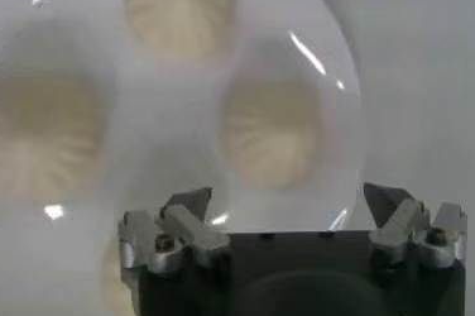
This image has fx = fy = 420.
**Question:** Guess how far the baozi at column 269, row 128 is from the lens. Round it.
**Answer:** 0.34 m.

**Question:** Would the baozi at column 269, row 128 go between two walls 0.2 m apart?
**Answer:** Yes.

